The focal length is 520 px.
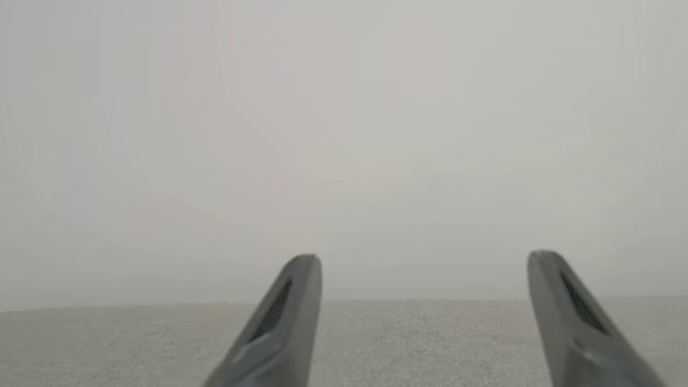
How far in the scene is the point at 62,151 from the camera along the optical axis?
0.50m

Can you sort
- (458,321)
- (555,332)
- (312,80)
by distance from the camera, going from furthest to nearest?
(312,80) → (458,321) → (555,332)

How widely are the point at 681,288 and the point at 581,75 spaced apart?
1.014 ft

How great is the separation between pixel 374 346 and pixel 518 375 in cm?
9.5

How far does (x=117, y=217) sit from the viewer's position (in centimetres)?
52.7

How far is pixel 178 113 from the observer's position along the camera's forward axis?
49.1 centimetres

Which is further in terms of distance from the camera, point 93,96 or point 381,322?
point 93,96

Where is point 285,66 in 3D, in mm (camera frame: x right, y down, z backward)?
(-51, -112, -475)

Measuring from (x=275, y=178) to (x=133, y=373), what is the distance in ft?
0.75

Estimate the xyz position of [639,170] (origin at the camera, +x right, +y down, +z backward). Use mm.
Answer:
(321, -25, -524)

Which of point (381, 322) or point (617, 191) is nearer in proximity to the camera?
point (381, 322)

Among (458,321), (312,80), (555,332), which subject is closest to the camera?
(555,332)

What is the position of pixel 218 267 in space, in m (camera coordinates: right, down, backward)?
(-0.123, 0.074, -0.547)

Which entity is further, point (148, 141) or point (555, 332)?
point (148, 141)

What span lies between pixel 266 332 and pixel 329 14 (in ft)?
1.34

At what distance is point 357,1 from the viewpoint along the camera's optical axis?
0.45 m

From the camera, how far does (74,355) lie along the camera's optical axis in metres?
0.35

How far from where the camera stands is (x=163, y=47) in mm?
467

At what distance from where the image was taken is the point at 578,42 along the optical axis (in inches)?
18.49

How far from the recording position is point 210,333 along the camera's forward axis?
0.37 meters

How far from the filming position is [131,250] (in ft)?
1.77

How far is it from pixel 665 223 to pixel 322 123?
1.323 feet

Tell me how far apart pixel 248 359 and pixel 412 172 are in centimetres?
44.5
